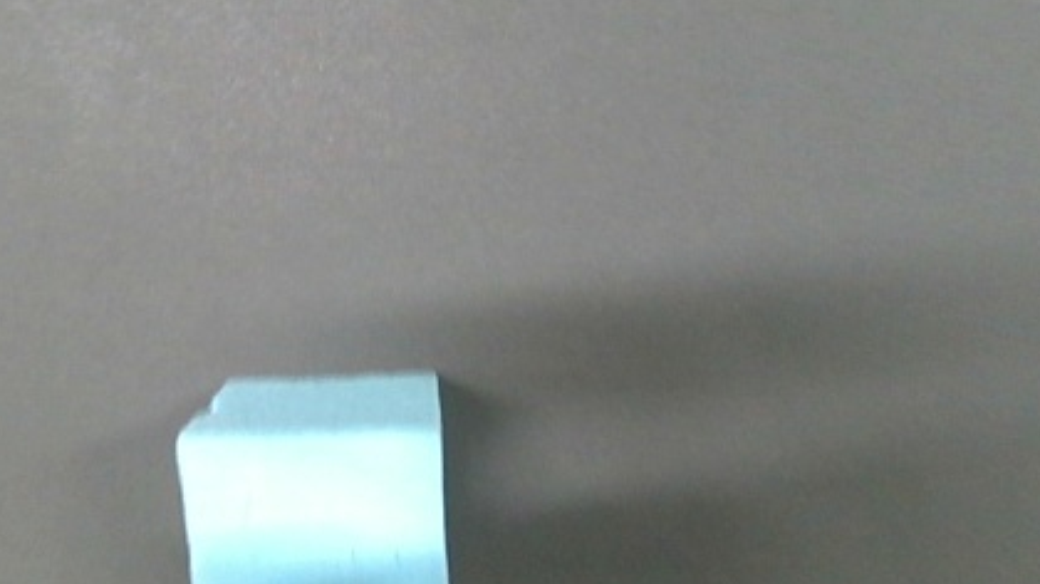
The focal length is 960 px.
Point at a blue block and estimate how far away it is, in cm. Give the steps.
Pixel: (310, 476)
Edges: (189, 547), (444, 533)
Span in pixels = sqrt((444 - 189)^2 + (547 - 533)^2) = 255 px
Real span: about 5.5 cm
Distance from the camera = focal length * real span / span in pixels = 960 * 5.5 / 255 = 20.7 cm
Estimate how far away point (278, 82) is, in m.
0.254
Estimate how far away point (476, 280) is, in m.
0.259
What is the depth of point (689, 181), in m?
0.253
